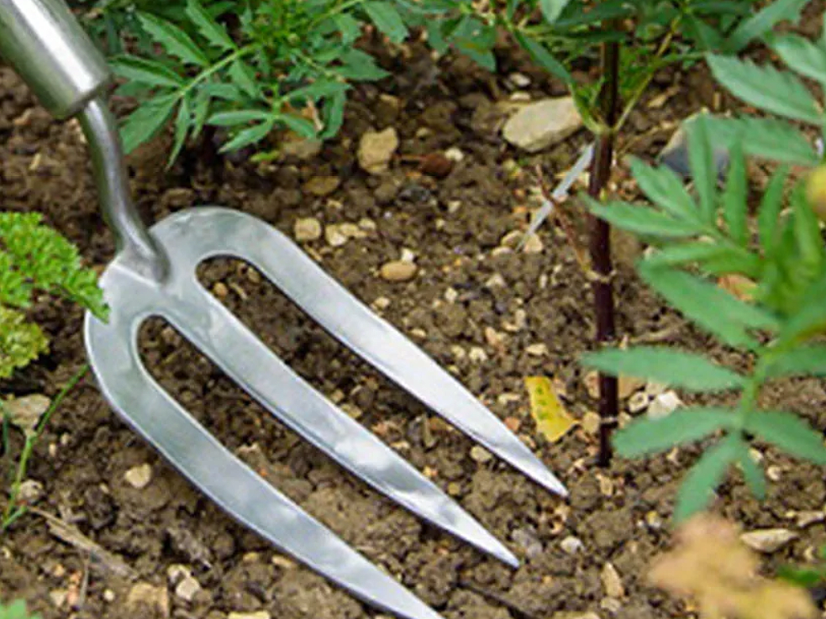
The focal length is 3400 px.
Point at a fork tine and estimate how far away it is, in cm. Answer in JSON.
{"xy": [347, 324], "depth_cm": 78.5}
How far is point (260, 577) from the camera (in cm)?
75.9
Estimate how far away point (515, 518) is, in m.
0.762
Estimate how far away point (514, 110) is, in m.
0.871
